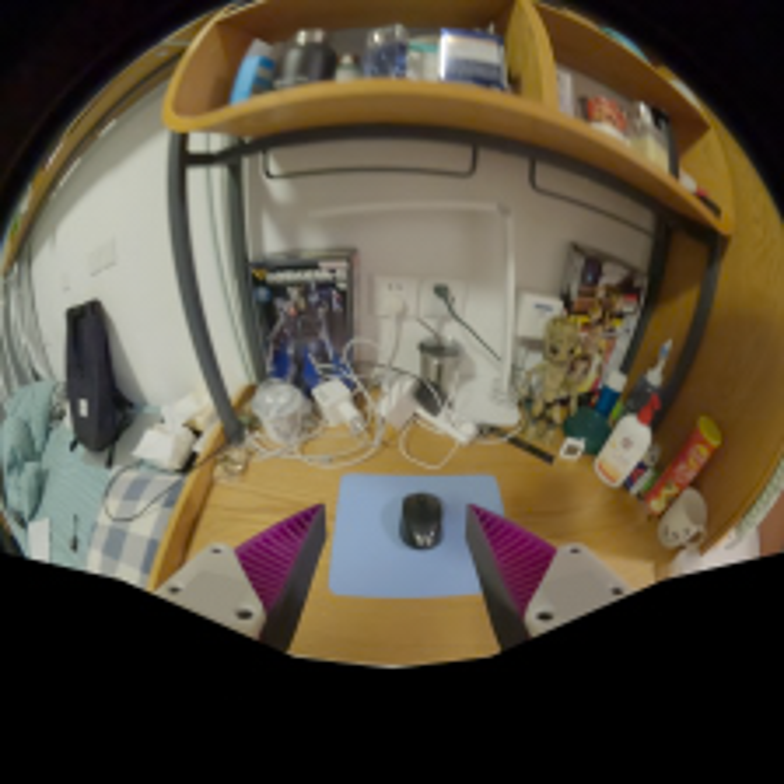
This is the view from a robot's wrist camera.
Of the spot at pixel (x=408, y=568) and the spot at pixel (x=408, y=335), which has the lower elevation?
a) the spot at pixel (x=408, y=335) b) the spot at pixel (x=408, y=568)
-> b)
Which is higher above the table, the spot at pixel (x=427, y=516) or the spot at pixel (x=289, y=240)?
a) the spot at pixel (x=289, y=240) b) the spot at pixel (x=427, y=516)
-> a)
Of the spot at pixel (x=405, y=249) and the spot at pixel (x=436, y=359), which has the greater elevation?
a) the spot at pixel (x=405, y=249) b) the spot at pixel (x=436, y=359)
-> a)
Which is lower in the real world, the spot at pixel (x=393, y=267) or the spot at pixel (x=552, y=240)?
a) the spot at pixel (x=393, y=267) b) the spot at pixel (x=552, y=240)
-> a)
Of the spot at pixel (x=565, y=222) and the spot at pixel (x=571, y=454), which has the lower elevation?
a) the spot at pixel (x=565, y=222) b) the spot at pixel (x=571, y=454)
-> b)
